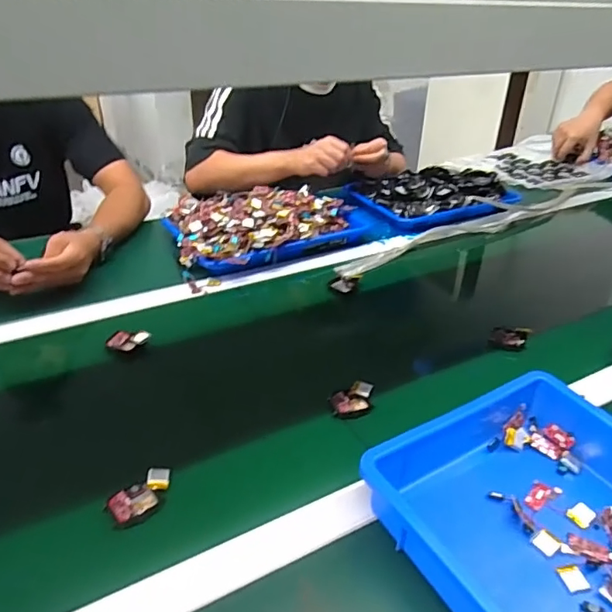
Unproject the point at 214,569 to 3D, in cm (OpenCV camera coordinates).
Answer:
(-7.5, 21.5, 41.2)

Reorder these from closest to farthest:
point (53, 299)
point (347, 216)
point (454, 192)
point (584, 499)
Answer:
point (584, 499), point (53, 299), point (347, 216), point (454, 192)

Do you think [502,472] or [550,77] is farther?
[550,77]

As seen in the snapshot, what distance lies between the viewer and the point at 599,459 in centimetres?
50.6

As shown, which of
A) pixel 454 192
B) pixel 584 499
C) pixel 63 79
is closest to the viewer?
pixel 584 499

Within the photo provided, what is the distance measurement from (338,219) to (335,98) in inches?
17.61

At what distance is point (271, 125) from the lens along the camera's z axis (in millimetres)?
1136

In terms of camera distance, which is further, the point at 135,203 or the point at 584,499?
the point at 135,203

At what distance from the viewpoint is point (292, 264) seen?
0.842 m

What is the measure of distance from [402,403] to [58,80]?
575 millimetres

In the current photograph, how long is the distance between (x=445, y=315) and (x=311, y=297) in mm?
1577

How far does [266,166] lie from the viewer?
1020 mm

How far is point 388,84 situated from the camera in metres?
2.683

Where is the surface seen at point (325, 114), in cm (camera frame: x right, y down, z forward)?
(4.8, -46.3, 121.8)

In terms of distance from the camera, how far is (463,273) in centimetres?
234.0

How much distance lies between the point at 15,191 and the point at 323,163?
60.9 cm

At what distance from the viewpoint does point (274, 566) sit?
421 mm

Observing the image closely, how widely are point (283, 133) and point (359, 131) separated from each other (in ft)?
0.771

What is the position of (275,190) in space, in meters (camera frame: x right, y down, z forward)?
(-0.059, -0.223, 0.970)

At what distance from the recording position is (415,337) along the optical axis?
228.4cm

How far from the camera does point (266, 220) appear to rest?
2.904 feet

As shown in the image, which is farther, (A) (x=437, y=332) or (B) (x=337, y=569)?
(A) (x=437, y=332)

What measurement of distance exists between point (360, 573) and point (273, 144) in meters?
0.952
